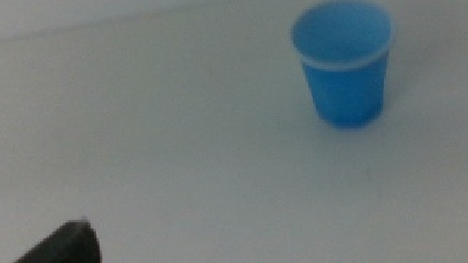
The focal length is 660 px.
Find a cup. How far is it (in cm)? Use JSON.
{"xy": [345, 30], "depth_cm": 47.5}
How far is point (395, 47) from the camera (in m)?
0.533
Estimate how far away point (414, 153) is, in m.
0.454
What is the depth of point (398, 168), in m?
0.447
